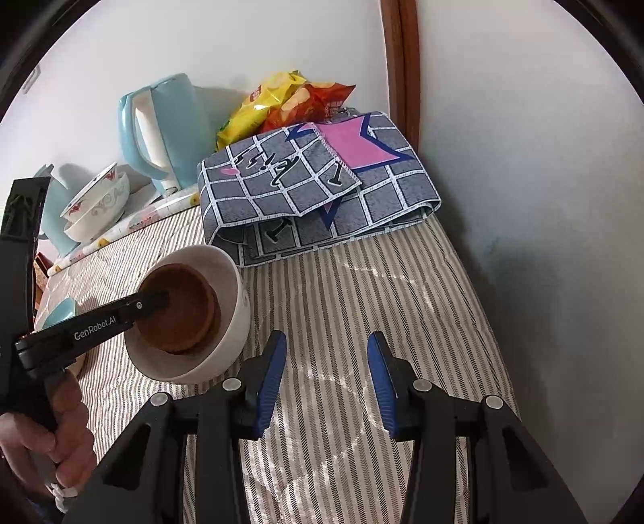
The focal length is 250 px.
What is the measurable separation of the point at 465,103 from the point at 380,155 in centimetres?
18.4

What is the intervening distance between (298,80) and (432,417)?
0.415 metres

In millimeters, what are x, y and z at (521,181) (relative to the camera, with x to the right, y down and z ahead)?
(235, -114, 216)

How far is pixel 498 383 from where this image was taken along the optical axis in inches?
6.18

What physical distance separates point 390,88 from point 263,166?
355 mm

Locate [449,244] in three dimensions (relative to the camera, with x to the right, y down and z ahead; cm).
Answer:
(13.3, -3.4, 24.4)

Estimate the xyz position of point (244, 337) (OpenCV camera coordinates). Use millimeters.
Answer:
(-62, 48, 178)

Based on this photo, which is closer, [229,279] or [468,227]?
[229,279]

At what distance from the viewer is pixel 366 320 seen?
20.7cm

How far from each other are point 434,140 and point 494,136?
18.0 centimetres

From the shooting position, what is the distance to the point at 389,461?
5.55 inches

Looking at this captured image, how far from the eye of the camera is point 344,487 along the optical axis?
0.133 m

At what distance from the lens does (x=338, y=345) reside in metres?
0.198

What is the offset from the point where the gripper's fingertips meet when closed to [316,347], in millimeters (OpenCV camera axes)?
(-9, 23, 70)

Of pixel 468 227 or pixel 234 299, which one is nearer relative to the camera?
pixel 234 299

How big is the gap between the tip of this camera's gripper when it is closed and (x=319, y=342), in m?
0.075

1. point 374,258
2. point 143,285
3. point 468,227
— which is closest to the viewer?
point 143,285

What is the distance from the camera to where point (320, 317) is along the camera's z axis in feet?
0.702

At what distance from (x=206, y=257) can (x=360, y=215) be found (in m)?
0.159

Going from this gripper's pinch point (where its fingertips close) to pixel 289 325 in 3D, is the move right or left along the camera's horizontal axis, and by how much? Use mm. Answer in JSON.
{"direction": "left", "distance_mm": 34}

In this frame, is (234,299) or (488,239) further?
(488,239)

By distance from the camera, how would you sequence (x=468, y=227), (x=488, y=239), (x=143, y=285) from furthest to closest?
(x=468, y=227), (x=488, y=239), (x=143, y=285)

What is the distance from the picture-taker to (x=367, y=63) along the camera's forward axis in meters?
0.356

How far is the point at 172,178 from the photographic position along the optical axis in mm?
319

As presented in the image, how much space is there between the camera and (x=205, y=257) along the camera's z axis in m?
0.203

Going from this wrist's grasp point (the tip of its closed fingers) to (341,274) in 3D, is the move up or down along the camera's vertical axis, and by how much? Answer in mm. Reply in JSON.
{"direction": "up", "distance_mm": 38}

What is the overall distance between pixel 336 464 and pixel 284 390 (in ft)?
0.240
